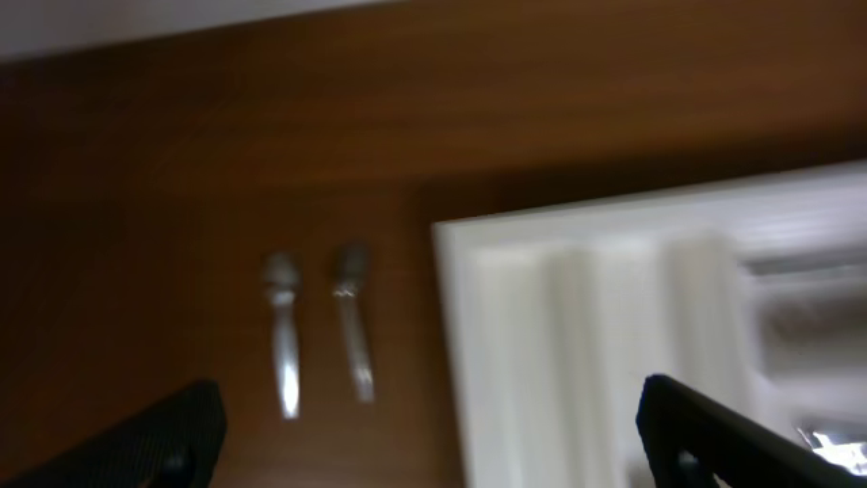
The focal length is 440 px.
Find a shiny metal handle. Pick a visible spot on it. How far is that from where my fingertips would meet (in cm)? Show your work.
Where the fingertips would meet: pixel (430, 401), depth ≈ 9.5 cm
Shiny metal handle: pixel (347, 304), depth ≈ 36.1 cm
Forward = object depth - fingertip depth = 36.1 - 9.5 = 26.6 cm
Right of the fingertips ≈ -7.1 cm
Down from the fingertips ≈ 1.5 cm
Distance = sqrt(forward^2 + right^2 + down^2) = sqrt(26.6^2 + (-7.1)^2 + 1.5^2) = 27.6 cm
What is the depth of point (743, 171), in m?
0.308
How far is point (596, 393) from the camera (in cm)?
31.8
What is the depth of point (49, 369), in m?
0.418
